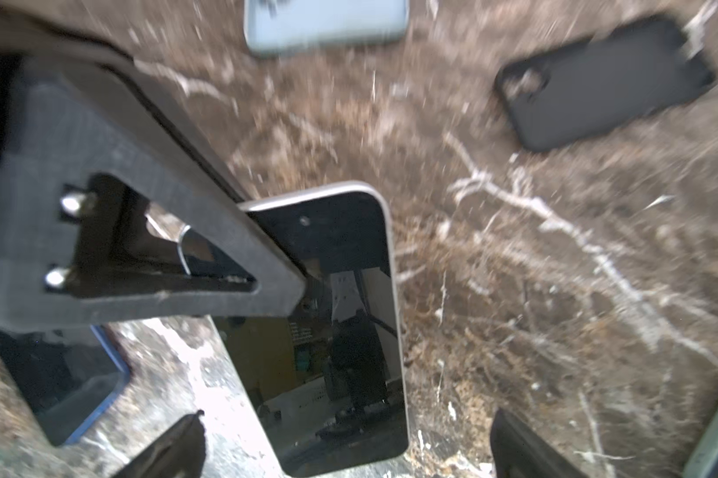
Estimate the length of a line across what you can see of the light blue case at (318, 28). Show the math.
Real span ≈ 14.9 cm
Edge pixels: (243, 28), (407, 28)
Span in the image = 407 − 243 = 164 px
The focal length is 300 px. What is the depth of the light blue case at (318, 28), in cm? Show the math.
Distance from the camera = focal length × real span ÷ span in the image = 300 × 14.9 ÷ 164 = 27.3 cm
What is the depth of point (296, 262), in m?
0.10
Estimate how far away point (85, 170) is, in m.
0.07
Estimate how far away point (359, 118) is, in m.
0.25
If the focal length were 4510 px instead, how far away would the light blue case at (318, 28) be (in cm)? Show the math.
Distance from the camera = focal length × real span ÷ span in the image = 4510 × 14.9 ÷ 164 = 409.8 cm
